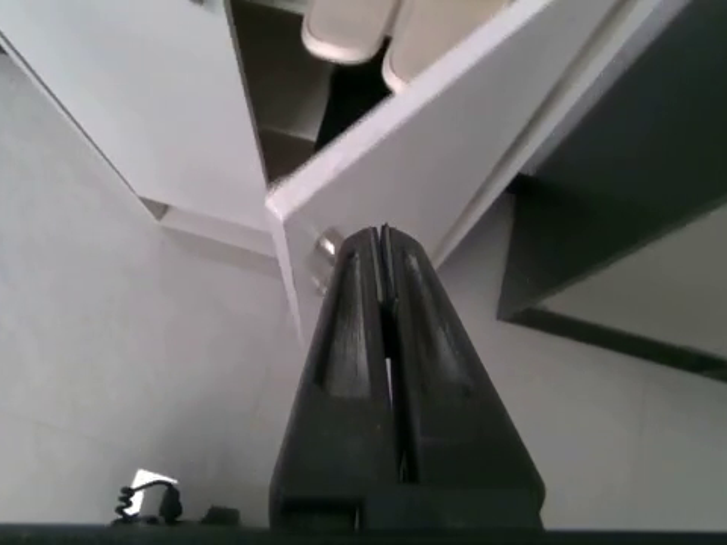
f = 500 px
Q1. does the spot at [109, 417] exceed 200cm in distance from the camera
Reply YES or NO.
A1. NO.

Q2. please estimate depth for the spot at [285, 108]
Measure in centimeters. Answer in a sentence.
A2. In this image, the depth of the spot at [285, 108] is roughly 72.2cm.

Q3. What is the distance between the camera and the spot at [94, 259], in centimeters? Answer in a sentence.
A3. The range from the camera to the spot at [94, 259] is 103.9cm.

Q4. Assess if the spot at [150, 55] is at a larger distance from the camera than the spot at [211, 282]. Reply YES or NO.
A4. NO.

Q5. Tell me the distance between the camera and the spot at [291, 96]. Measure in centimeters. Answer in a sentence.
A5. Seen from the camera, the spot at [291, 96] lies at a depth of 72.6cm.

Q6. Camera distance of the spot at [21, 123], in centimeters? Answer in a sentence.
A6. The spot at [21, 123] has a depth from the camera of 108.1cm.

